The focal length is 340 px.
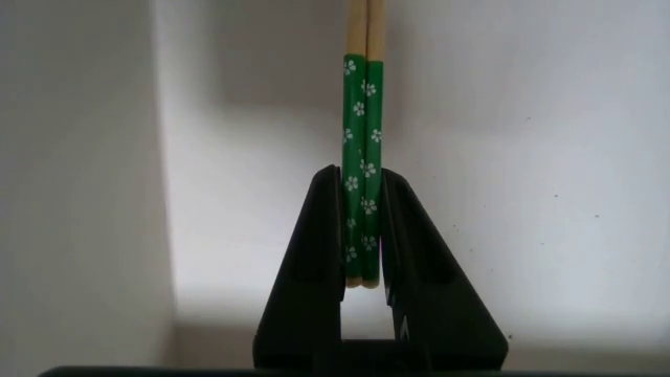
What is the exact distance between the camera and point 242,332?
20.7cm
